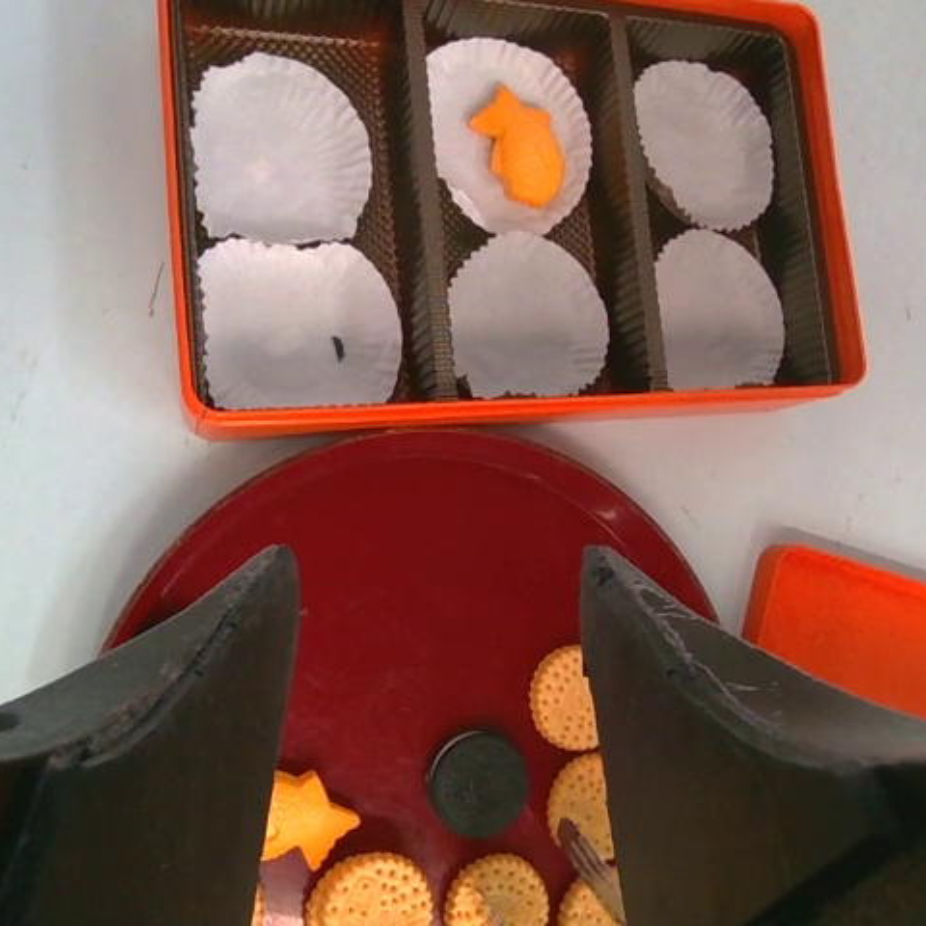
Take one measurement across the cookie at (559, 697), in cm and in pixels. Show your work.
Physical size ≈ 4.7 cm
Edges: (550, 652), (570, 751)
Apparent size = √((570 − 550)² + (751 − 652)²) = 101 px
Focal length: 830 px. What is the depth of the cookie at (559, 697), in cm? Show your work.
Depth = focal length × physical size ÷ apparent size = 830 × 4.7 ÷ 101 = 38.6 cm
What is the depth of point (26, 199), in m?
0.352
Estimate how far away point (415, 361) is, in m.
0.375
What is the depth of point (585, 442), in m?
0.420
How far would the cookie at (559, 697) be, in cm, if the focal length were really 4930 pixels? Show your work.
Depth = focal length × physical size ÷ apparent size = 4930 × 4.7 ÷ 101 = 229.4 cm
